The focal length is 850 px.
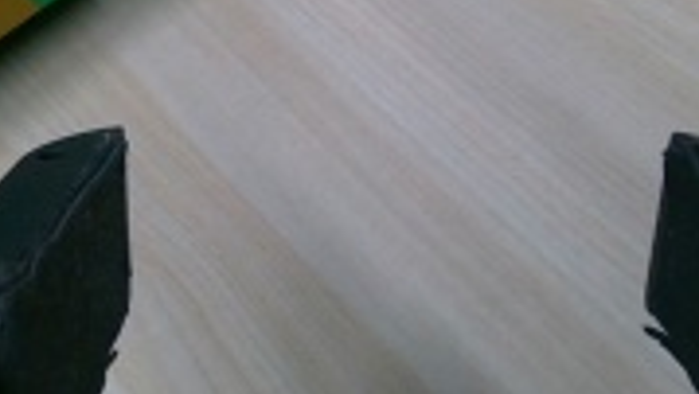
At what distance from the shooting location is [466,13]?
181 millimetres

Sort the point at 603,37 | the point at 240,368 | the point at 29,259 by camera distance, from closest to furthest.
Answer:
the point at 29,259 → the point at 240,368 → the point at 603,37

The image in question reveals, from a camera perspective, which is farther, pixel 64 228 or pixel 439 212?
pixel 439 212

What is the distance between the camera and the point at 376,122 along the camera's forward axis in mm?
173

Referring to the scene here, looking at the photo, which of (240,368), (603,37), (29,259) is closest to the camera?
(29,259)

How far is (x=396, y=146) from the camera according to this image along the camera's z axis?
17.1 centimetres

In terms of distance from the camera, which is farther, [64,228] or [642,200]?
[642,200]

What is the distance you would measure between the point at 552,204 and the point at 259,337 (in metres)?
0.06

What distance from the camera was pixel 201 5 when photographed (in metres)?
0.19

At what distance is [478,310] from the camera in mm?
155

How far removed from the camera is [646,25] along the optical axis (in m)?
0.18

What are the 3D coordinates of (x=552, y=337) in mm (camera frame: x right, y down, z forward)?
(35, 24, 152)

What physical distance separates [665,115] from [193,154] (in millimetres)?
94

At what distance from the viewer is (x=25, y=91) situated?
18.5 centimetres

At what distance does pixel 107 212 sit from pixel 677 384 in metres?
0.10

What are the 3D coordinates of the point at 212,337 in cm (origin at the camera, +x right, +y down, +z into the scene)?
(-2.5, 2.6, 15.8)

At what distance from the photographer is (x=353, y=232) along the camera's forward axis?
16.4cm

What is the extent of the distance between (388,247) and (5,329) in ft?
0.34

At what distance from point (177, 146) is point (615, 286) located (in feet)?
0.29

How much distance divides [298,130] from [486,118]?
3.8 centimetres

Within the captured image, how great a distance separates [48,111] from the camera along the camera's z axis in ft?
0.60

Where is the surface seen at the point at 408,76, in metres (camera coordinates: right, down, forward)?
(0.012, -0.025, 0.177)

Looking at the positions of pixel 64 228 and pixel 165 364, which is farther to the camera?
pixel 165 364
